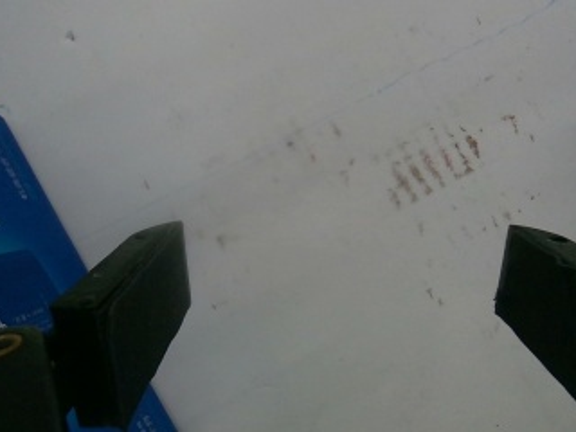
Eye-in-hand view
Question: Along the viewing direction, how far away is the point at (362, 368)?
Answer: The point at (362, 368) lies at roughly 25.9 centimeters from the camera.

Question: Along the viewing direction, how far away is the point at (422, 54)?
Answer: The point at (422, 54) lies at roughly 25.9 centimeters from the camera.

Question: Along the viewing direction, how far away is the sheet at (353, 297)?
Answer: The sheet at (353, 297) lies at roughly 25.8 centimeters from the camera.

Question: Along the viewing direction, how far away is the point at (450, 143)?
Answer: The point at (450, 143) lies at roughly 26.1 centimeters from the camera.

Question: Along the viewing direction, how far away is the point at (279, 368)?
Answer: The point at (279, 368) lies at roughly 25.5 centimeters from the camera.

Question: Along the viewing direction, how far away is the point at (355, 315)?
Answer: The point at (355, 315) lies at roughly 25.8 centimeters from the camera.

